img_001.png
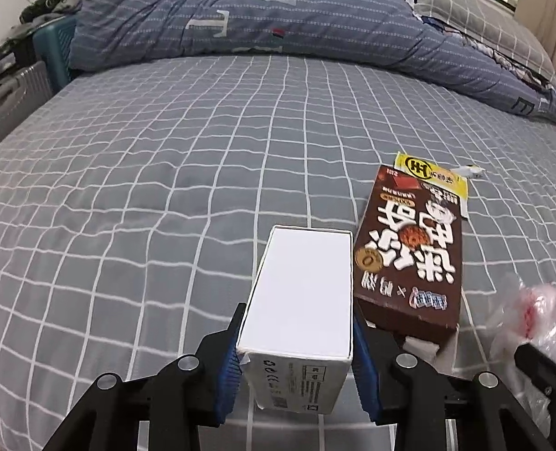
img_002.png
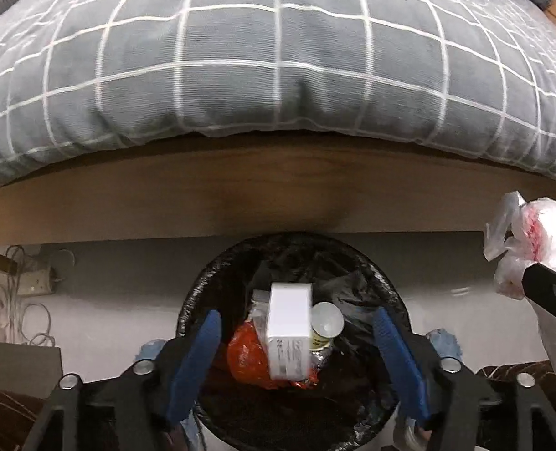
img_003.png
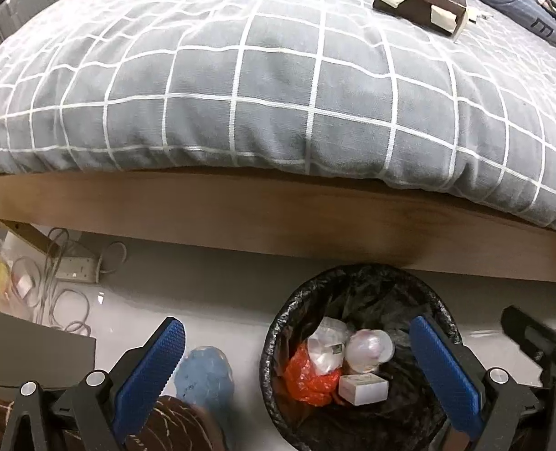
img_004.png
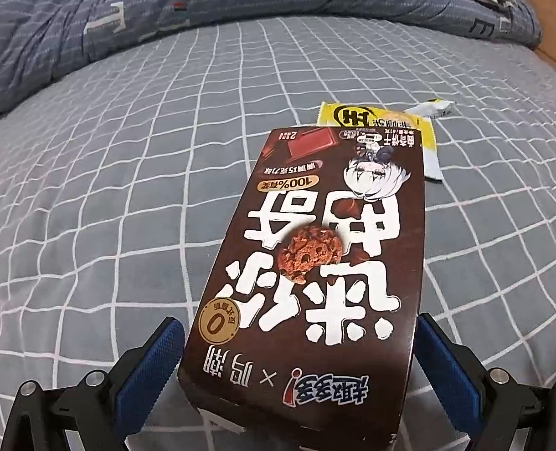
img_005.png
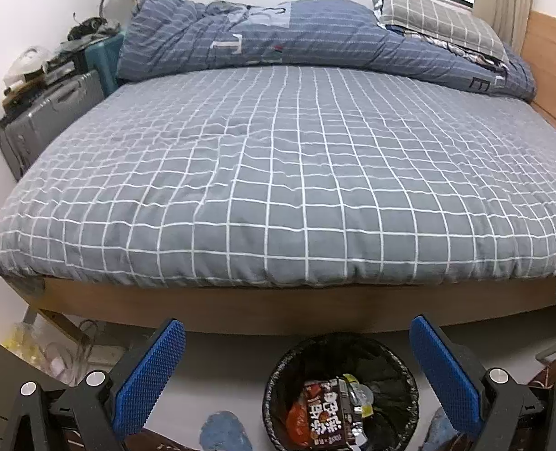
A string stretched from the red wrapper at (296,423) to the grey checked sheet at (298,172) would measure 0.51 meters.
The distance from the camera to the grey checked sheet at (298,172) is 0.43 meters.
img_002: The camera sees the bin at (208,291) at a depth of 0.32 meters.
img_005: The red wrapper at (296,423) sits 0.50 meters from the camera.
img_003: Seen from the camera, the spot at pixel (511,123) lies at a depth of 0.14 meters.
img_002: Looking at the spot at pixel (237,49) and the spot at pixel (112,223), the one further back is the spot at pixel (112,223).
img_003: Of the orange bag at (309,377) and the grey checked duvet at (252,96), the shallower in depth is the grey checked duvet.
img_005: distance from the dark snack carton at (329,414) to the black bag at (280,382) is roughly 0.14 meters
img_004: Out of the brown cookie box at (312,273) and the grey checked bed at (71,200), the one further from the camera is the grey checked bed.
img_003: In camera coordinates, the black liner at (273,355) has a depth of 0.31 meters.
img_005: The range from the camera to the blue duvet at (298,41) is 0.91 meters.
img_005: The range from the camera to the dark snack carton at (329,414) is 0.47 meters.
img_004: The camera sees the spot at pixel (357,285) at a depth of 0.10 meters.
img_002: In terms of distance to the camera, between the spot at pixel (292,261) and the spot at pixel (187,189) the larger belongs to the spot at pixel (292,261).
